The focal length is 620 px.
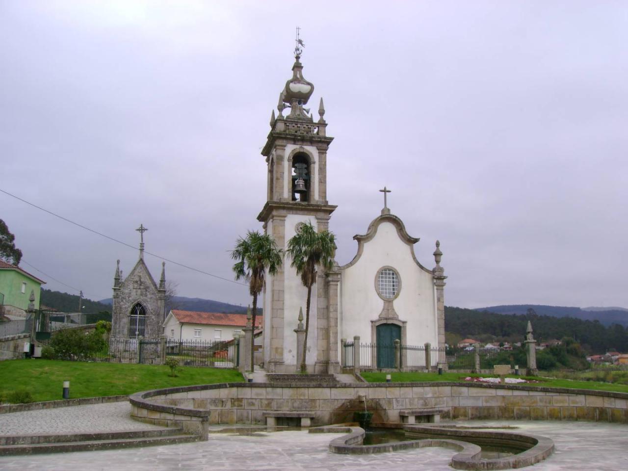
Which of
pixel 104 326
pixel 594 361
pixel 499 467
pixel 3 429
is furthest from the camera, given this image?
pixel 594 361

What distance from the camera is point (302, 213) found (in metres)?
33.6

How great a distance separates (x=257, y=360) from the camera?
35.5 metres

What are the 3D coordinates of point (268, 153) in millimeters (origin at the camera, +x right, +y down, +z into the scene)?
(-2666, -4747, 36250)

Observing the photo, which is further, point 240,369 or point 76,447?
point 240,369

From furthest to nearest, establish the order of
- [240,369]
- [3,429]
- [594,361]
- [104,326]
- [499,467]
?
1. [594,361]
2. [104,326]
3. [240,369]
4. [3,429]
5. [499,467]

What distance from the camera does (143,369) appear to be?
26.4 m

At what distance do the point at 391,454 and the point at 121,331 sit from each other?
33941 millimetres

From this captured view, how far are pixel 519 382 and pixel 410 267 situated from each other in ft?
29.6

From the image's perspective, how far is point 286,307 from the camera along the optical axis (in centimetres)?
3209

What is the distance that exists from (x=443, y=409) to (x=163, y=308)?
27.2 m

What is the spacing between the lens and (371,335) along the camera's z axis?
1287 inches

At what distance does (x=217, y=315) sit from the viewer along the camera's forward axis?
226 feet

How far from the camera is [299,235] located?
102 feet

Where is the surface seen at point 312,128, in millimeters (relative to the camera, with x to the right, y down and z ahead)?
(-97, -6057, 35406)

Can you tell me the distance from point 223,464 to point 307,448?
328 cm

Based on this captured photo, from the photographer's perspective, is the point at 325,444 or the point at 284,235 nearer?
the point at 325,444

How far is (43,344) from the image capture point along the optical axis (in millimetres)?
30422

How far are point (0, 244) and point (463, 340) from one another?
2115 inches

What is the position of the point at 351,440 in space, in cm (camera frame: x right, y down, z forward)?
(82, 454, 1379)

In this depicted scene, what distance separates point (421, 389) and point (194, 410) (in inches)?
396

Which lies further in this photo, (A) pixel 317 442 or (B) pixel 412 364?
(B) pixel 412 364

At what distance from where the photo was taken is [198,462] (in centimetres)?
1043
